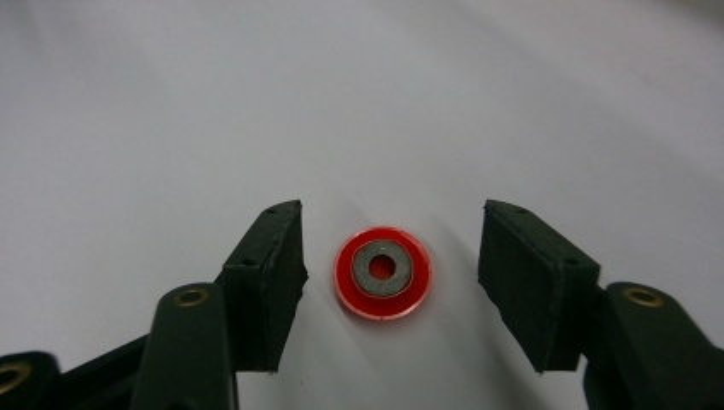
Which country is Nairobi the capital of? Nairobi is the capital of Kenya.
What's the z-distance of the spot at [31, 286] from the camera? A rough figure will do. about 121 mm
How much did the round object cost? I can't tell its price from a photo.
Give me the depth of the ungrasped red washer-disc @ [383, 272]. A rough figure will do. about 113 mm
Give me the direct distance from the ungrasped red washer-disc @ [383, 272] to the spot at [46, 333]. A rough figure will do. about 104 mm
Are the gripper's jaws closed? No, the jaws are open with a gap between them.
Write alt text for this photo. A red disc with a grey ring on top sits on a pale surface between two black gripper jaws.
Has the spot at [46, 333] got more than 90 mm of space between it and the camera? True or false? true
